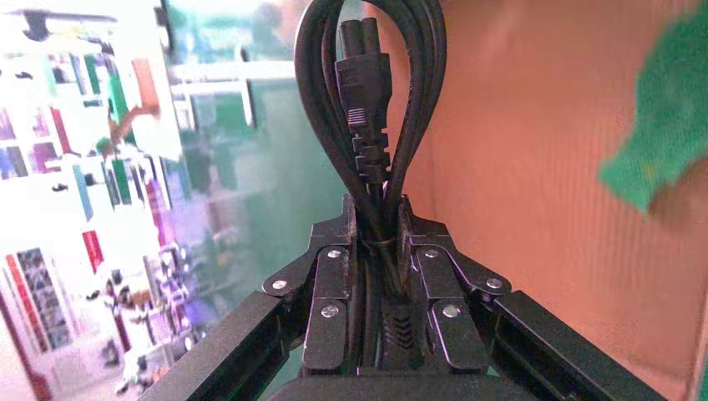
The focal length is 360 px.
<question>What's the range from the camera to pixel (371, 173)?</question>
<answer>About 141 millimeters from the camera.</answer>
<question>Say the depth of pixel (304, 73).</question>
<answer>I'd estimate 127 millimeters.</answer>
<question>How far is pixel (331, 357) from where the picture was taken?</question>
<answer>It's about 80 millimeters away.</answer>
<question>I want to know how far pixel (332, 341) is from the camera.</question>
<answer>84 millimeters from the camera.</answer>
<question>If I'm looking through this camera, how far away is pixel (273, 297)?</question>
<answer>101 millimeters from the camera.</answer>
